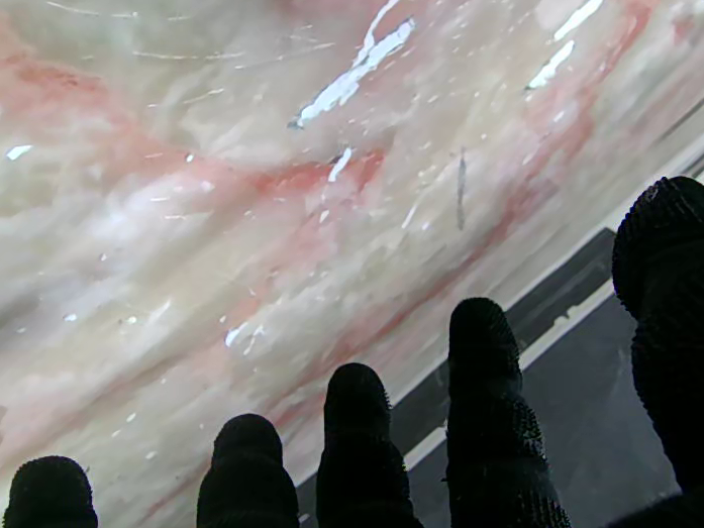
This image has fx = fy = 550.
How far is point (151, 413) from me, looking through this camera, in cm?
Around 27.2 centimetres.
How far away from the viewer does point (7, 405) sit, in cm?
Its depth is about 19.8 centimetres.
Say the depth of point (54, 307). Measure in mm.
Approximately 178 millimetres.
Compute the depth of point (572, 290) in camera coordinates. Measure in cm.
The camera is 57.5 centimetres from point (572, 290).
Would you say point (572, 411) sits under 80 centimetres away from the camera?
yes
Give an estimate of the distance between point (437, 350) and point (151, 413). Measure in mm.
My estimate is 348 millimetres.
